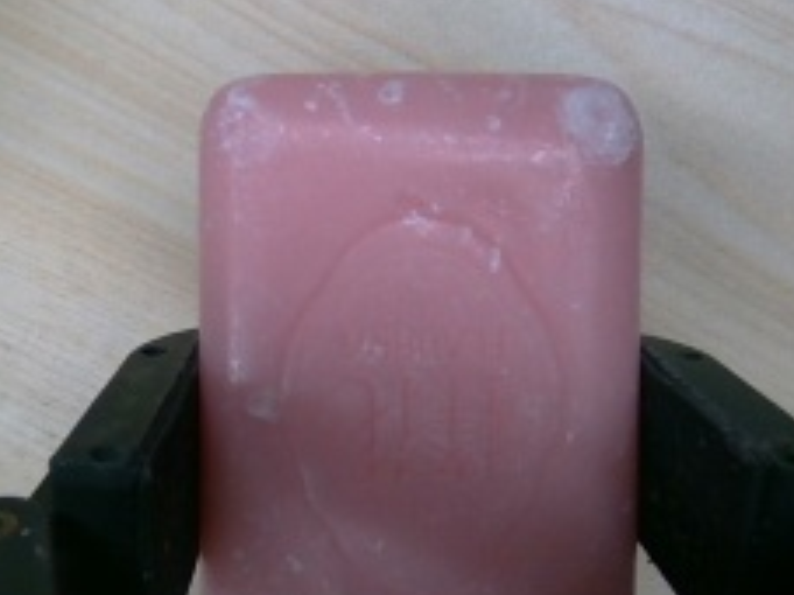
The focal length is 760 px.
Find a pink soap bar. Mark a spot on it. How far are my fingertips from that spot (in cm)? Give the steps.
Where the fingertips would meet: at (405, 383), depth ≈ 11.2 cm
Pink soap bar: at (421, 197), depth ≈ 8.2 cm
Forward = object depth - fingertip depth = 8.2 - 11.2 = -3.0 cm
Right of the fingertips ≈ -0.1 cm
Down from the fingertips ≈ -2.2 cm
Distance = sqrt(forward^2 + right^2 + down^2) = sqrt((-3.0)^2 + (-0.1)^2 + (-2.2)^2) = 3.7 cm
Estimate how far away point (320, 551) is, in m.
0.085
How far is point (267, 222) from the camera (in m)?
0.083
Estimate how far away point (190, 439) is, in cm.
8.6
